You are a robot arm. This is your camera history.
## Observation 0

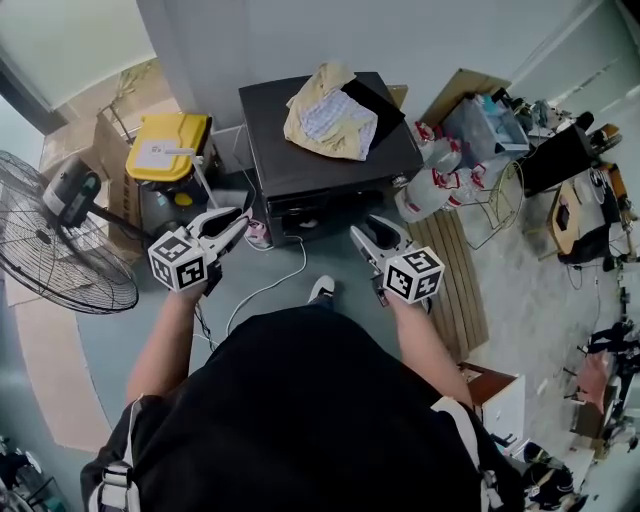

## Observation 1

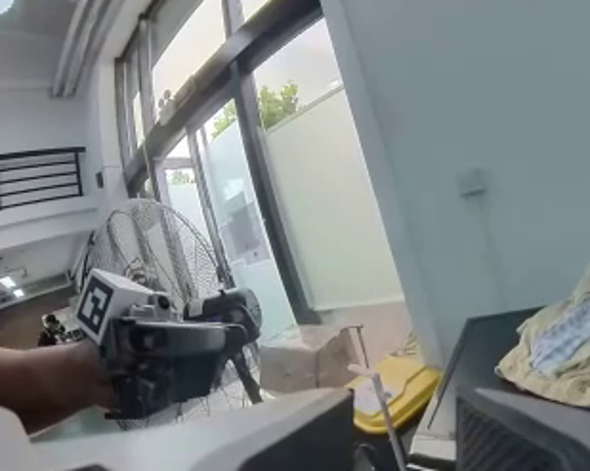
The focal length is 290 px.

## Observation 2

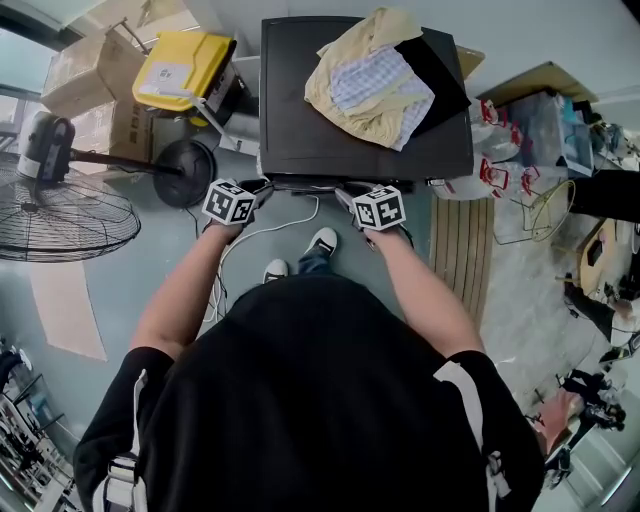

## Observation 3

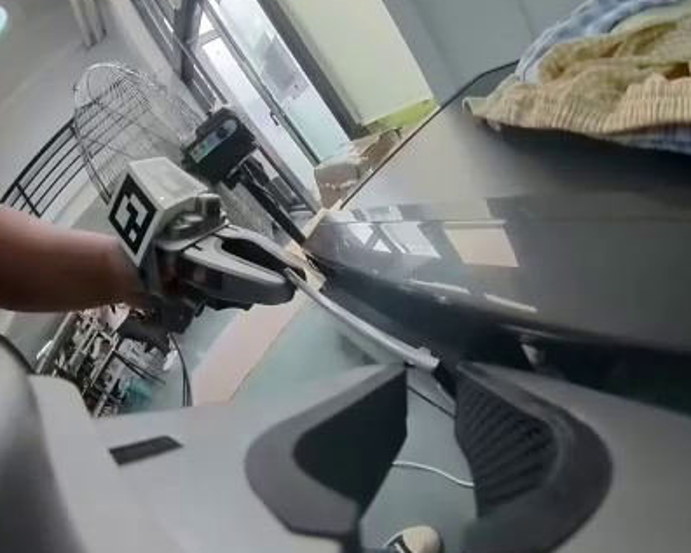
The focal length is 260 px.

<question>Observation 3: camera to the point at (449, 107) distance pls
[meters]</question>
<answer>Roughly 0.31 meters.</answer>
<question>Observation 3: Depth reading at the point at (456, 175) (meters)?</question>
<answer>The depth is 0.16 meters.</answer>
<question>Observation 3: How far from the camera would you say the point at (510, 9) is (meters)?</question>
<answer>I'd estimate 0.36 meters.</answer>
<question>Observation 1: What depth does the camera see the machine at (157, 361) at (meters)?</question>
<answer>I'd say 0.31 meters.</answer>
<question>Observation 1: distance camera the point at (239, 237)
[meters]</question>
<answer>Estimated at 2.38 meters.</answer>
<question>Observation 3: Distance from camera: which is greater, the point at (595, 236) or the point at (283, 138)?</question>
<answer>Looks like the point at (283, 138).</answer>
